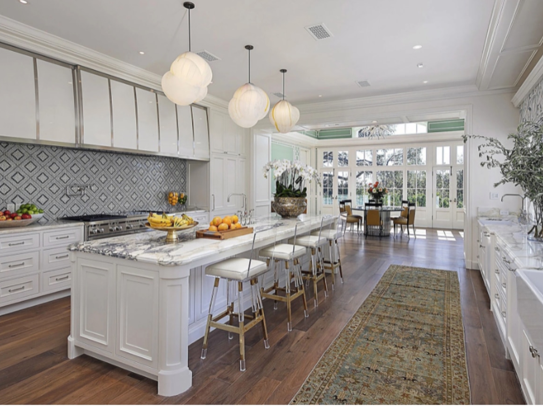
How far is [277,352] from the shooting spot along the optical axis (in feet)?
8.91

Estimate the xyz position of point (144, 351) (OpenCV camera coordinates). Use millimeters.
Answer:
(-838, 980, 2239)

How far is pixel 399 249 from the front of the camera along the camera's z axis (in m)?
7.11

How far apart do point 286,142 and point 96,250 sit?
8.55 meters

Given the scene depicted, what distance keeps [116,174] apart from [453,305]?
4.87 metres

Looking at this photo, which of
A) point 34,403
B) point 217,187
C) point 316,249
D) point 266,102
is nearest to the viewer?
point 34,403

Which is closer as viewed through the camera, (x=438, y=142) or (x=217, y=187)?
(x=217, y=187)

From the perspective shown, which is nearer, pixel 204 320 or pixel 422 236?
pixel 204 320

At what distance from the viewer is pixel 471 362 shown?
256 cm

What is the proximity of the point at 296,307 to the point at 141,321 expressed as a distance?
6.28 ft

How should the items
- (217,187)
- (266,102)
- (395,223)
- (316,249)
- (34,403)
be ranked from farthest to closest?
1. (395,223)
2. (217,187)
3. (316,249)
4. (266,102)
5. (34,403)

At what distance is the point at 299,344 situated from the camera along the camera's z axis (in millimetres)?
2866

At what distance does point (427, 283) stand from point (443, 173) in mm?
6908

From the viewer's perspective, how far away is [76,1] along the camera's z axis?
315 cm

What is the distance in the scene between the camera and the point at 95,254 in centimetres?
243

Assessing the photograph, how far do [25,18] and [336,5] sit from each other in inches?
124

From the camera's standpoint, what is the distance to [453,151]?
10.2 metres

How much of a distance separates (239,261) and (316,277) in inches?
59.3

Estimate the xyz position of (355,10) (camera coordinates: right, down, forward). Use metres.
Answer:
(0.81, -1.86, 3.25)

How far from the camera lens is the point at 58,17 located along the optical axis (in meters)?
3.46

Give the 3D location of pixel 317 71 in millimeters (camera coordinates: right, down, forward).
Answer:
(673, -1937, 4945)

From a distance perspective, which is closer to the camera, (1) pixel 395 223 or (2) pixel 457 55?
(2) pixel 457 55

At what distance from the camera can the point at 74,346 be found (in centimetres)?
258
